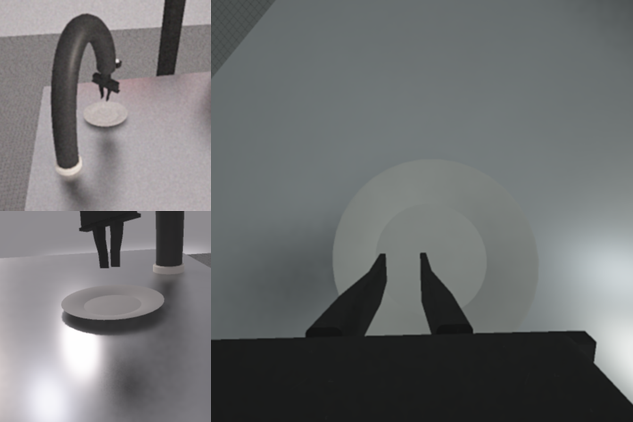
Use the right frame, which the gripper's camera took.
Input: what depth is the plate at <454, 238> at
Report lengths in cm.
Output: 21.6 centimetres
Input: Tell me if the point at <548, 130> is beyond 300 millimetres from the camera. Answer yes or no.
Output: no
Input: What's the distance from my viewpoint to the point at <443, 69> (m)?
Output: 0.225 metres
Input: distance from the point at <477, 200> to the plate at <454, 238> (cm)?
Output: 4.4 centimetres
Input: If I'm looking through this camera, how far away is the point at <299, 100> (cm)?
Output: 25.1 centimetres
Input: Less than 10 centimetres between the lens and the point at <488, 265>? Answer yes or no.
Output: no
